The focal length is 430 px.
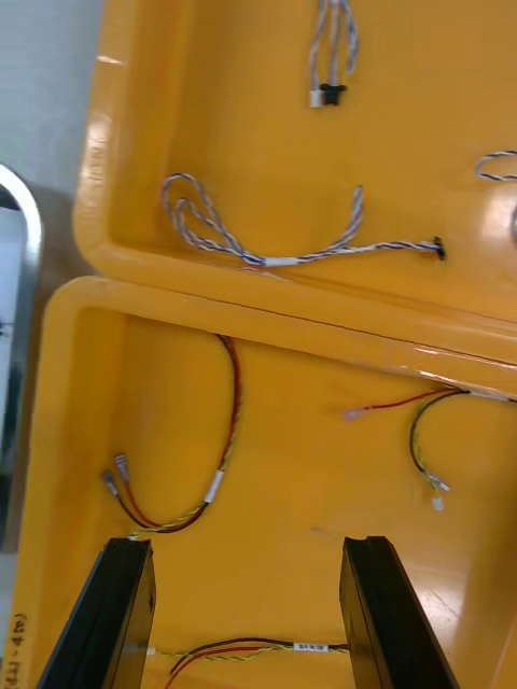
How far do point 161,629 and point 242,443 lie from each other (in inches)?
6.23

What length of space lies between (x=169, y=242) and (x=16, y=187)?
3.40 inches

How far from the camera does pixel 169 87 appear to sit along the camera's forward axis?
238 millimetres

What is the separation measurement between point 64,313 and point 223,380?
10.7cm

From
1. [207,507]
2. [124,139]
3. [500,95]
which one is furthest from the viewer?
[207,507]

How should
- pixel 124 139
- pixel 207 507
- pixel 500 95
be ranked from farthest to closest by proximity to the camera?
pixel 207 507 → pixel 500 95 → pixel 124 139

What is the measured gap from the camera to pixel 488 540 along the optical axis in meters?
0.285

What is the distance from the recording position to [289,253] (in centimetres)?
25.8

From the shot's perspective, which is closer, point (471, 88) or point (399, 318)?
point (399, 318)

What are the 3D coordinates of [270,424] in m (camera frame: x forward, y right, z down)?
(0.278, 0.014, 0.053)

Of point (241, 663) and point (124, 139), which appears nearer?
point (124, 139)

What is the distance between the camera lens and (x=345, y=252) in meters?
0.251

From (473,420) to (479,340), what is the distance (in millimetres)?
94

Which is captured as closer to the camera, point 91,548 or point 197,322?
point 197,322

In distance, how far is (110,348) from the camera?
258 mm

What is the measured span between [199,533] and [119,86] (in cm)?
26.9

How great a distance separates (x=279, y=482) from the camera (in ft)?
0.932

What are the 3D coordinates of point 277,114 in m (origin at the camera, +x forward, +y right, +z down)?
(0.245, 0.016, -0.133)

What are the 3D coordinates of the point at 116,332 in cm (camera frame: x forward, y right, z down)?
(26.3, -8.2, -0.7)

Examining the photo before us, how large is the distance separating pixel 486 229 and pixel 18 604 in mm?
345

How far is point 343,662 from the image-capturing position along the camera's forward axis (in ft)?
0.997

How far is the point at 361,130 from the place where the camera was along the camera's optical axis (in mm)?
244

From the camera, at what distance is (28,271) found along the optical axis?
0.780 feet
